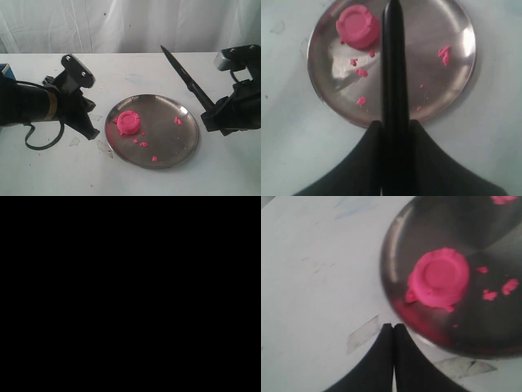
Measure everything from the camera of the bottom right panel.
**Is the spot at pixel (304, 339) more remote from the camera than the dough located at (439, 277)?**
Yes

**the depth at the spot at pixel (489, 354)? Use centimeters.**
About 20.0 cm

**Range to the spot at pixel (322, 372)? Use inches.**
About 9.9 in

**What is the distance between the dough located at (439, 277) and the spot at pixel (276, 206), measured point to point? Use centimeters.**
About 40.8 cm

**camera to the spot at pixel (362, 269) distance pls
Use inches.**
About 12.1 in

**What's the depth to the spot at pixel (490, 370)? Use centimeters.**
About 20.7 cm

